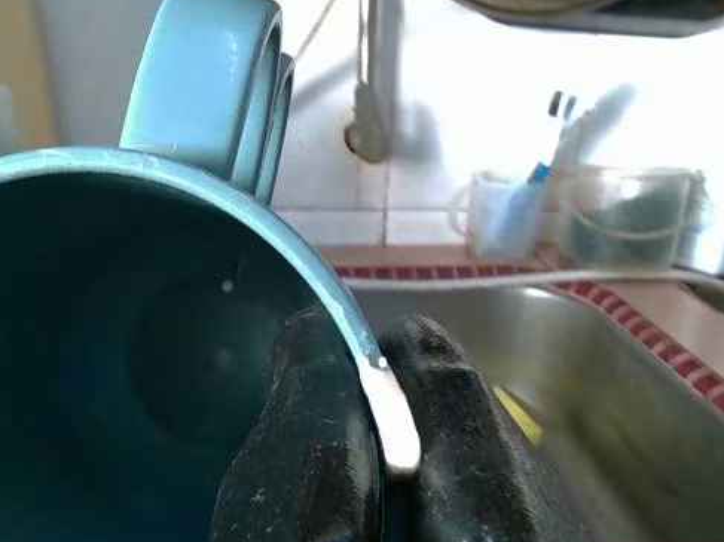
depth at pixel <504, 89>: 0.582m
distance camera to pixel <568, 184>: 0.540m
measured depth of pixel <629, 318>: 0.485m
camera proximity pixel <500, 80> vs pixel <614, 351>: pixel <614, 351>
pixel <497, 201> depth (from camera): 0.558m
direct distance pixel <629, 318>–pixel <568, 184>: 0.130m
